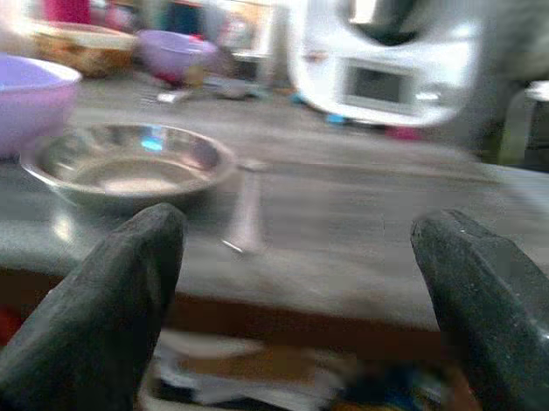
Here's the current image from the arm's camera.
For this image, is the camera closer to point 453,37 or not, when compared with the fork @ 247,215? no
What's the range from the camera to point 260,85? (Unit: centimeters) approx. 71.2cm
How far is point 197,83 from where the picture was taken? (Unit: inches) approx. 24.3in
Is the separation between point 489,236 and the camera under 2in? no
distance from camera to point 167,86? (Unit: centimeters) approx. 59.0cm
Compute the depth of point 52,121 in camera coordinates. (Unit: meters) approx. 0.269m
